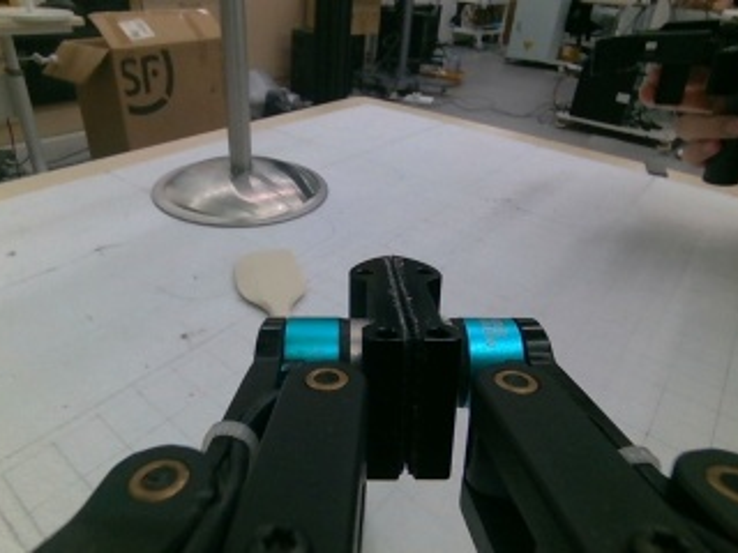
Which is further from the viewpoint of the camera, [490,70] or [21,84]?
[490,70]

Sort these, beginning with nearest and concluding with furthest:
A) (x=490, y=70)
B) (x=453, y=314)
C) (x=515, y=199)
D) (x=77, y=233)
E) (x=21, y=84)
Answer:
(x=453, y=314)
(x=77, y=233)
(x=515, y=199)
(x=21, y=84)
(x=490, y=70)

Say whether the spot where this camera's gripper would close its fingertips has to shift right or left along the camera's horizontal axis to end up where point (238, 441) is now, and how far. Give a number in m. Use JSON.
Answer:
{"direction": "left", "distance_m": 0.020}

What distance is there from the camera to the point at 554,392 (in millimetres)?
69

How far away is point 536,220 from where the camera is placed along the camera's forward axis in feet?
1.413

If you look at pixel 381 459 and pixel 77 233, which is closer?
pixel 381 459

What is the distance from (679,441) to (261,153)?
0.436 m

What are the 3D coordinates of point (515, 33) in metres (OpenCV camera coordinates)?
(1.446, -2.415, 5.030)

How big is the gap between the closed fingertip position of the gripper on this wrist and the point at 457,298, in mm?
211

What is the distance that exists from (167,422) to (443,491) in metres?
0.121

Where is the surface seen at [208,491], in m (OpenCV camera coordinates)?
(-0.017, 0.023, 0.051)

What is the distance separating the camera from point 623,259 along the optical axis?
384mm

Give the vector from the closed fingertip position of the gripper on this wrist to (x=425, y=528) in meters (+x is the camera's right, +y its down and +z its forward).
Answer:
(0.017, 0.086, 0.071)

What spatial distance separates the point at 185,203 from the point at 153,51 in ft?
5.326

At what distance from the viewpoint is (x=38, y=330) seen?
257 mm

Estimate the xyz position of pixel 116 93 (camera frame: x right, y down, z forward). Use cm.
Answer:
(-86.4, -62.7, 165.8)

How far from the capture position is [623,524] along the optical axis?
0.048 metres

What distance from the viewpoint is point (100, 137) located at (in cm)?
183.0

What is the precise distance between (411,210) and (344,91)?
132.1cm

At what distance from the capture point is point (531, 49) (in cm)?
501.2

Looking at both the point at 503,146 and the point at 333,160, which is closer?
the point at 333,160

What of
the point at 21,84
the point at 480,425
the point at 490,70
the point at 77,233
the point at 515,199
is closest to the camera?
the point at 480,425

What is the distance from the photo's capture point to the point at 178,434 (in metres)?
0.209

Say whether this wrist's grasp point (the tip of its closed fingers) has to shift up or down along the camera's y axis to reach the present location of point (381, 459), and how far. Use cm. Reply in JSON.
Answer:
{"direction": "down", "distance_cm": 2.2}

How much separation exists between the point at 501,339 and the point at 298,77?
343.8cm

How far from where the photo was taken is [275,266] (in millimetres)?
332

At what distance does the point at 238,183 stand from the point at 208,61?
1.741 metres
